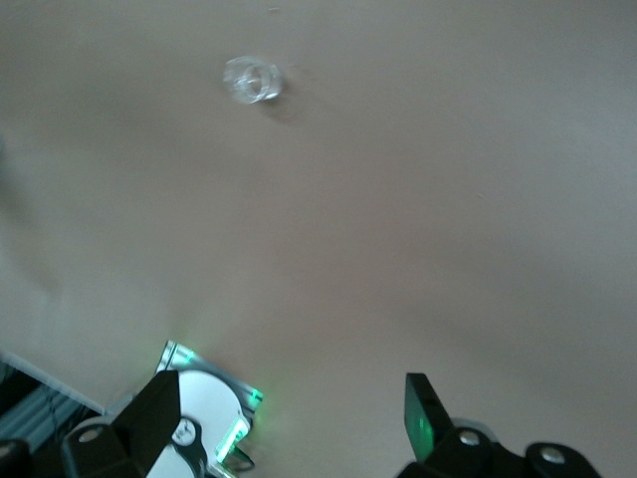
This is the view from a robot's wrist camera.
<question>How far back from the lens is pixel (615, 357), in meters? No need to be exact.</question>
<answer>0.52 m</answer>
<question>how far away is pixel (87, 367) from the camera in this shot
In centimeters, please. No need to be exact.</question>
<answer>75 cm</answer>
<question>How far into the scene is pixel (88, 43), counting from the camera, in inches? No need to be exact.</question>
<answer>20 in</answer>
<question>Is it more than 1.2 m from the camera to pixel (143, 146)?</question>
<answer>no</answer>
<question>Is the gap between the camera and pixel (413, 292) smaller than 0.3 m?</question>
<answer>no</answer>
